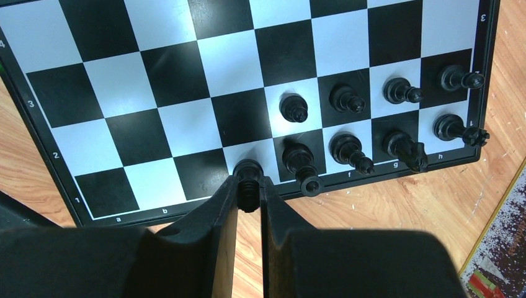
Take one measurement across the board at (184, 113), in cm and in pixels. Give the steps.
Physical size ≈ 28.0 cm
Edges: (20, 113), (484, 113)
Size in the image = 484 − 20 = 464 px
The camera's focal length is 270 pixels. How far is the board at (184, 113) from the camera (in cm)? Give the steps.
Depth = focal length × physical size ÷ size in the image = 270 × 28.0 ÷ 464 = 16.3 cm
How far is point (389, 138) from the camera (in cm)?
16.8
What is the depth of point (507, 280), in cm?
20.3
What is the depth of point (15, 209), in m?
0.19
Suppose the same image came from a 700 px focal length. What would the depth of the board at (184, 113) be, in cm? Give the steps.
Depth = focal length × physical size ÷ size in the image = 700 × 28.0 ÷ 464 = 42.2 cm
